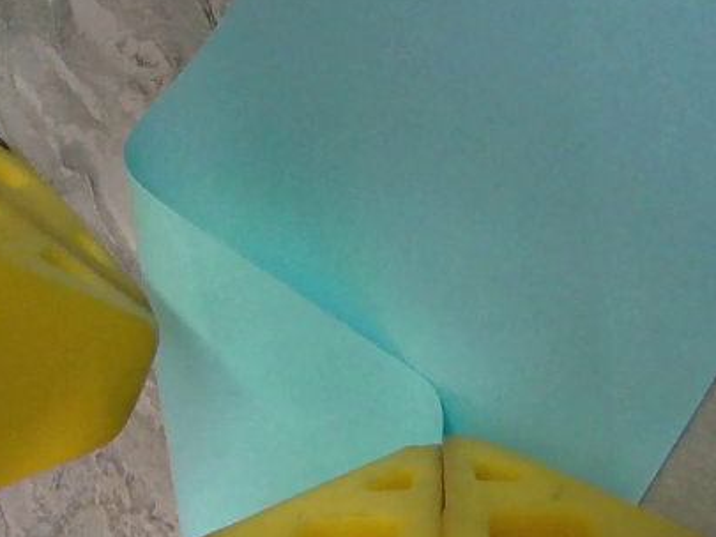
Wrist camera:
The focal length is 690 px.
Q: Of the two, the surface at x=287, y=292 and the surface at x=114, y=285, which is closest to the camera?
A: The surface at x=114, y=285
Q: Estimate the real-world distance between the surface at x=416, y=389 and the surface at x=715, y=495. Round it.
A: 0.04 m
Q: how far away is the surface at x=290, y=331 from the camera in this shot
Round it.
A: 0.11 m
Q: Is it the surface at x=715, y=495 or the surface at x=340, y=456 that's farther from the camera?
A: The surface at x=340, y=456
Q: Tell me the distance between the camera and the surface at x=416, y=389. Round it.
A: 0.10 m
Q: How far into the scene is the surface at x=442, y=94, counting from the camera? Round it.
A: 0.10 m
